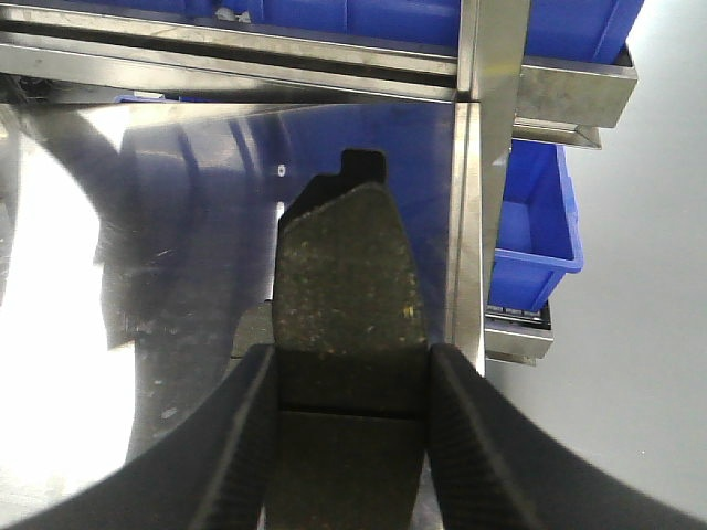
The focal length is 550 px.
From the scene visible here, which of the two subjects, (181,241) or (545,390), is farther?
(545,390)

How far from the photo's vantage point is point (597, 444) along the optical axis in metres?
1.138

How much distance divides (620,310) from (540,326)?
16.77 inches

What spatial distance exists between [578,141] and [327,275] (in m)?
0.671

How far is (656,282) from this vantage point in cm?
149.0

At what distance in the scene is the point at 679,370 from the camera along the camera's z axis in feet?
4.155

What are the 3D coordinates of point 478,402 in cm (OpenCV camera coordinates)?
(2.1, 2.6, 9.3)

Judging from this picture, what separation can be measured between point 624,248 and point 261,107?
51.76 inches

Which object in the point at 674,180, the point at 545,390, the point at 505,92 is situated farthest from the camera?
the point at 674,180

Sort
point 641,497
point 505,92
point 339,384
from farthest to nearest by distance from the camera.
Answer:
point 505,92, point 339,384, point 641,497

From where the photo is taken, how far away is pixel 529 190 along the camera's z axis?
136.9cm

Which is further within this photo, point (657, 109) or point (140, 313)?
point (657, 109)

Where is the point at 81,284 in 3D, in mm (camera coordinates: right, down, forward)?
(-229, 30, 465)

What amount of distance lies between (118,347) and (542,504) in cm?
41.0

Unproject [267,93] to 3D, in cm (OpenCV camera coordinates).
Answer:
(-10.0, -18.6, 65.2)

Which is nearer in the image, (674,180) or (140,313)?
(140,313)

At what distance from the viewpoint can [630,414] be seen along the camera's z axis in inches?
46.71

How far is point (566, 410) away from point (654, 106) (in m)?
1.412

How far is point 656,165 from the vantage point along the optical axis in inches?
72.60

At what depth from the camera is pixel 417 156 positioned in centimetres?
55.2

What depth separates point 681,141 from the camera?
6.275 ft

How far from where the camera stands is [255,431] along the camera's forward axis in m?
0.094

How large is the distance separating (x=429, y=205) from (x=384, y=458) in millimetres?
399
